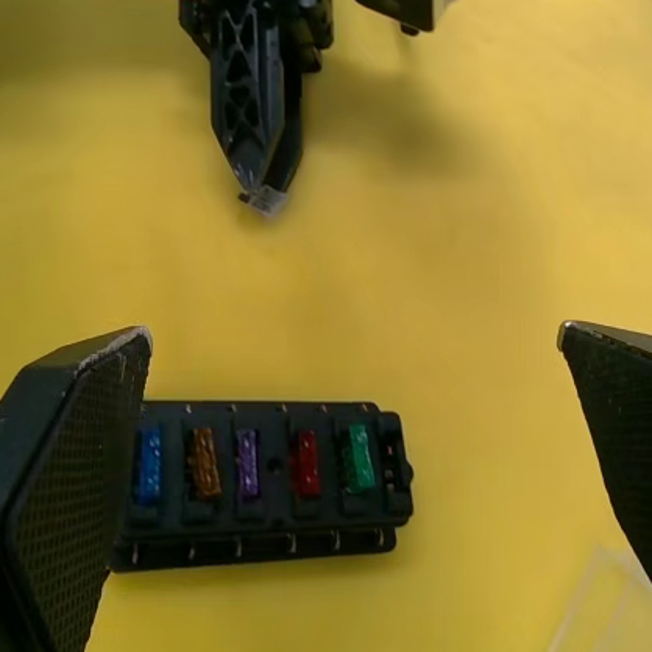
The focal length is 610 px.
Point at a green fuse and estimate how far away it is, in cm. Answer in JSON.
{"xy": [359, 465], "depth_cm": 18.6}
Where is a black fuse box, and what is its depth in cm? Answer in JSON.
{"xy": [237, 481], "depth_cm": 17.6}
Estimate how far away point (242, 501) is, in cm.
17.3
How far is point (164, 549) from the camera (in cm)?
17.5
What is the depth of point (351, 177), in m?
0.279
